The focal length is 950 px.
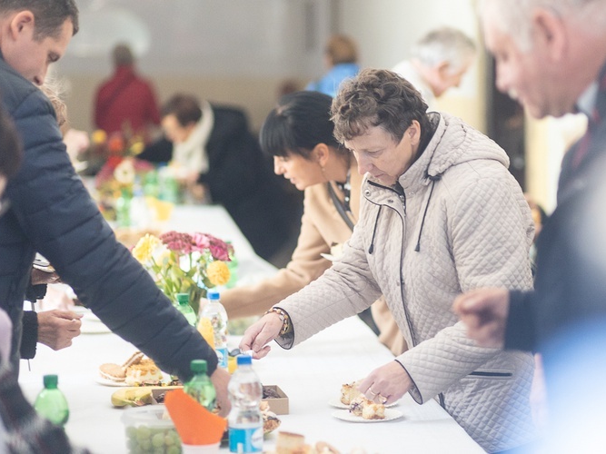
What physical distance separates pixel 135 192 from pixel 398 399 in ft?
12.9

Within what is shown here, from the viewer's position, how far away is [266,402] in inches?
80.7

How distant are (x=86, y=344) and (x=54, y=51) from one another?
3.89 ft

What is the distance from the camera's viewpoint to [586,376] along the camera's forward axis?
1.45 meters

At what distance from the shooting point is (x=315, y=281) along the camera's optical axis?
8.26ft

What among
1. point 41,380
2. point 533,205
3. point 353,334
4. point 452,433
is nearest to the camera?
point 452,433

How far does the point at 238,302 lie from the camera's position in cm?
296

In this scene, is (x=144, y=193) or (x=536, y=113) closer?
(x=536, y=113)

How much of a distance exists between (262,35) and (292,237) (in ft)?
12.8

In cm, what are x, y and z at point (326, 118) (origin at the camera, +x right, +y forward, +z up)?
(7, 287, 33)

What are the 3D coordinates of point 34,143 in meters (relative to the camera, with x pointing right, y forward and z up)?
(-0.49, 1.74, 0.15)

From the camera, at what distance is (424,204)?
222 centimetres

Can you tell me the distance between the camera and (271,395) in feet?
6.95

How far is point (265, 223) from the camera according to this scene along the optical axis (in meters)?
7.36

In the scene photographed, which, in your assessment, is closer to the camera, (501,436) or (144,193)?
(501,436)

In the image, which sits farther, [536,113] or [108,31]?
[108,31]

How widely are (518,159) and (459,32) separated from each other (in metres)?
1.91

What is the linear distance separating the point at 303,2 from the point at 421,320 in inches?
382

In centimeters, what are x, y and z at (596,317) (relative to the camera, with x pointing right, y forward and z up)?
(43, 140, -13)

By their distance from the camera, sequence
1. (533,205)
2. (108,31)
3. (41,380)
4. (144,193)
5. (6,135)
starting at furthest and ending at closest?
1. (108,31)
2. (144,193)
3. (533,205)
4. (41,380)
5. (6,135)

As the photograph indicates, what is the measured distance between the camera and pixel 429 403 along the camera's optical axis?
2.19 m

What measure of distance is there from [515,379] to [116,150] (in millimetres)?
4453

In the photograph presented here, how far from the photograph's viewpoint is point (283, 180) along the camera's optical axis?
29.9 feet
